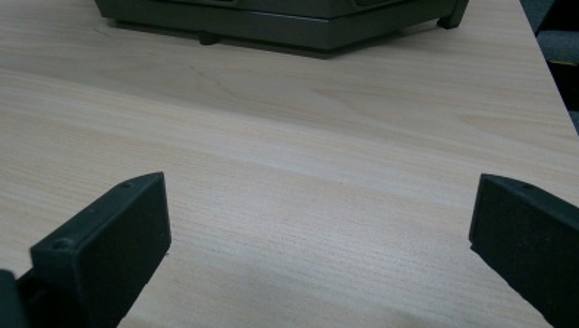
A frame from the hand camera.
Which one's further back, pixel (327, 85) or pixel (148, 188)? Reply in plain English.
It would be pixel (327, 85).
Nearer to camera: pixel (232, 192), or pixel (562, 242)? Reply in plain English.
Pixel (562, 242) sits closer.
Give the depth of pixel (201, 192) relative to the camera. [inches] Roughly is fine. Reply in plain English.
Somewhere near 7 inches.
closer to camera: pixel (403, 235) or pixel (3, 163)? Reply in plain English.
The closer one is pixel (403, 235).
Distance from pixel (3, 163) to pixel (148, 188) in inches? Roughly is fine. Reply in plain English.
Roughly 7 inches in a straight line.
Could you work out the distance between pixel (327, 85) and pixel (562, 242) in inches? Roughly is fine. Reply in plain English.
The distance is about 8 inches.
